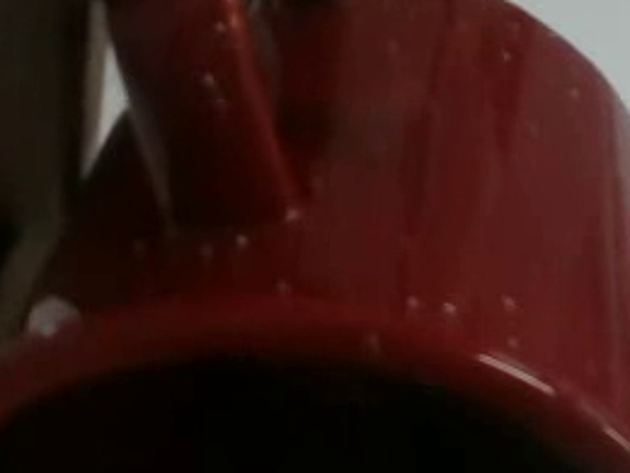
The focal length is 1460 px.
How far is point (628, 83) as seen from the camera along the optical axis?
1.598ft

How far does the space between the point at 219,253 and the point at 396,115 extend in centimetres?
3.3

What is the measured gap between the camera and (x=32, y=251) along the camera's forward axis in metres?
0.215

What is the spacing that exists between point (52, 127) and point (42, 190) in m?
0.021

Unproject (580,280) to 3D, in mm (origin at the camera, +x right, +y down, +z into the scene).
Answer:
(31, 5, 168)

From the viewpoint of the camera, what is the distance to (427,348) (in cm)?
14.8

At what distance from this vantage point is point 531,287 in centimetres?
16.0

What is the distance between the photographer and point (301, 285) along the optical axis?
5.94 inches

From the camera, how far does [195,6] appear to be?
15.0cm

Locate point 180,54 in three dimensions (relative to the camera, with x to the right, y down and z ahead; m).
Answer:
(-0.014, -0.019, 0.151)

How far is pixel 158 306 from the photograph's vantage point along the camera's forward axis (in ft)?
0.494

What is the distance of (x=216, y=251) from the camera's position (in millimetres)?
157

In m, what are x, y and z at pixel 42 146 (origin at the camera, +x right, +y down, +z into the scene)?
(-0.034, -0.011, 0.187)

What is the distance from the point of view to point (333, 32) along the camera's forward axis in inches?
7.42
